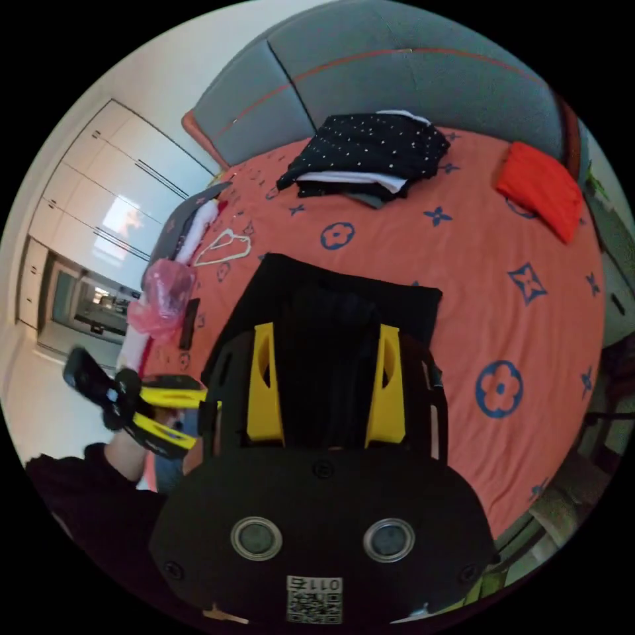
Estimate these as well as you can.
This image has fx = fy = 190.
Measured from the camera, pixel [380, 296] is 23.8 centimetres away.
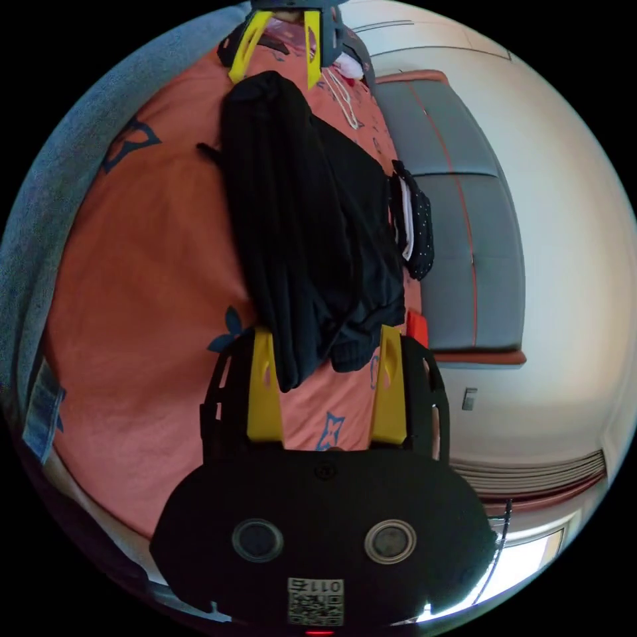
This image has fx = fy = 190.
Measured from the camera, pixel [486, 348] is 75.3 centimetres away.
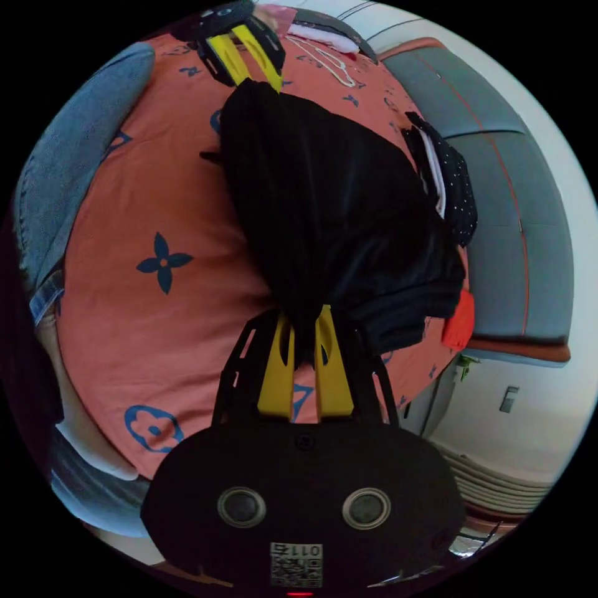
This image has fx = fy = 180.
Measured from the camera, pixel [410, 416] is 66.4 centimetres away.
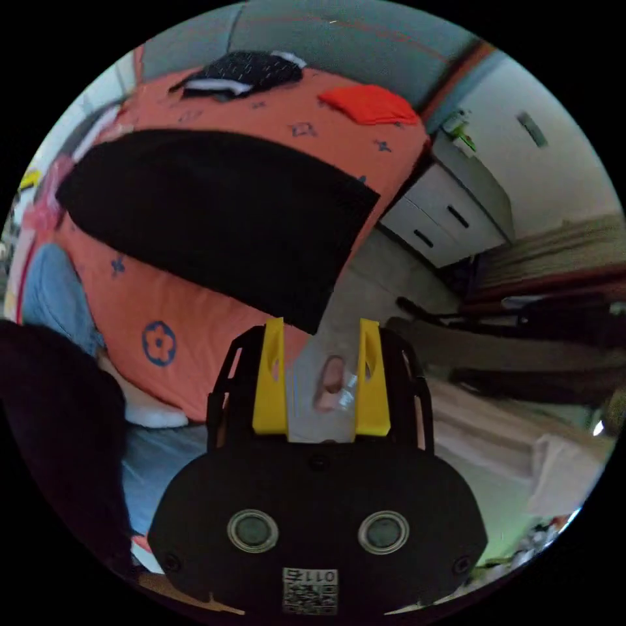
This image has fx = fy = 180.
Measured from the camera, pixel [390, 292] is 94.7 centimetres away.
